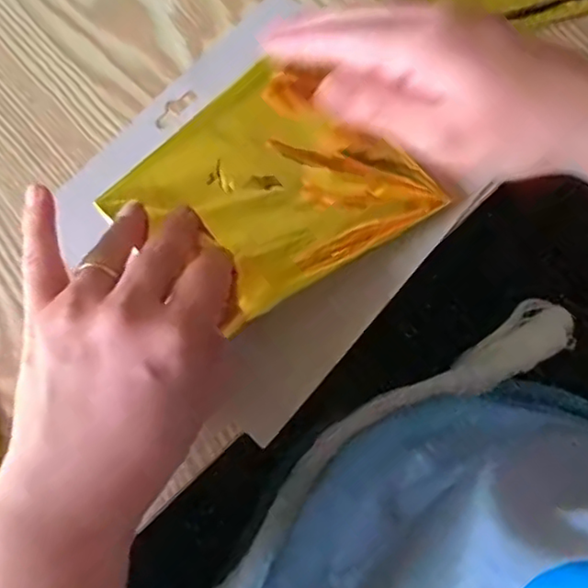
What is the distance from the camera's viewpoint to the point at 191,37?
0.343 metres

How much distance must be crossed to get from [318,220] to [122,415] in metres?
0.140

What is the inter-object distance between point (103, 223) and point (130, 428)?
0.123 metres

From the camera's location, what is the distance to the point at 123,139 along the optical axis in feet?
1.089

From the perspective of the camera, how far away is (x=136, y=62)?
340mm

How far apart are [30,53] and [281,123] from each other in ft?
0.484

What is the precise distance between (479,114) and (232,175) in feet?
0.438

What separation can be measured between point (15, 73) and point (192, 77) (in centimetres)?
9.7

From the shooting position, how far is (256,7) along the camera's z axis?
0.347m

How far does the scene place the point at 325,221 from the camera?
0.324 m

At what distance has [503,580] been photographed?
0.236m

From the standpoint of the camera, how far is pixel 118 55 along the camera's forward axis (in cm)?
34.1

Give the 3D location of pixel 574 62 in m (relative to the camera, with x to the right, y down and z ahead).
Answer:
(0.113, -0.093, 0.244)

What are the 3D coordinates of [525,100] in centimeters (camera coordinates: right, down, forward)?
(8.8, -7.4, 23.2)

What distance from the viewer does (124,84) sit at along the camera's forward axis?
0.338 metres

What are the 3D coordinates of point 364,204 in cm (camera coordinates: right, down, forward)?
(3.6, -4.7, 32.4)

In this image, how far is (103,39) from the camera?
13.44 inches

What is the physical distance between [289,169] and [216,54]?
8.3 cm
